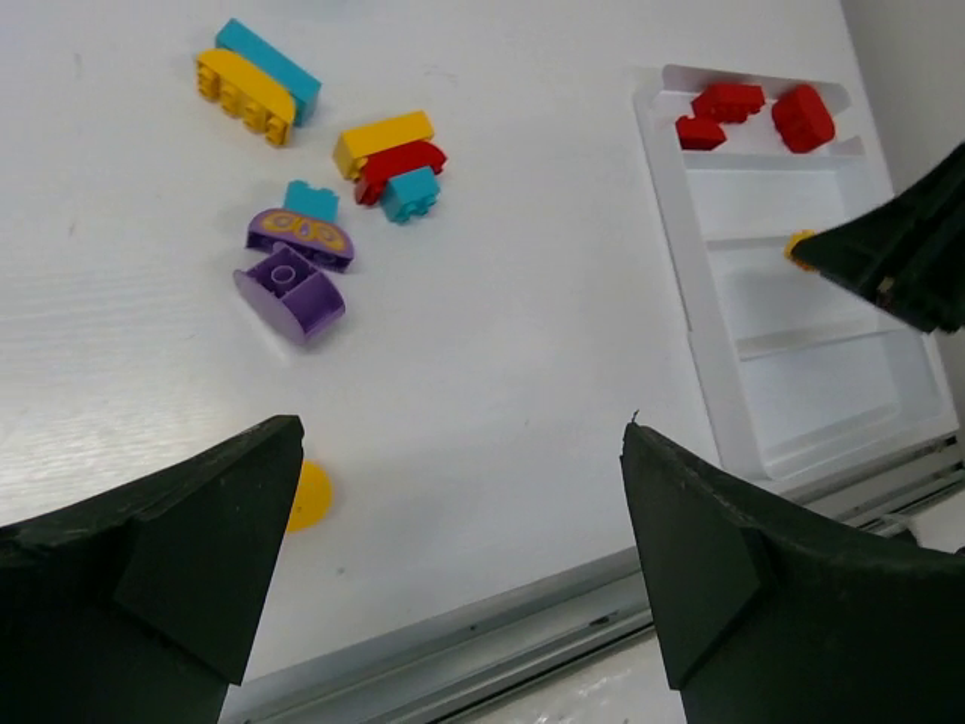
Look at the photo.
### By how much, and which way, is the yellow brick @ <356, 144> off to the side of the gripper?
7.8 cm to the left

### camera to the yellow brick @ <356, 144> distance pls
about 38.1 cm

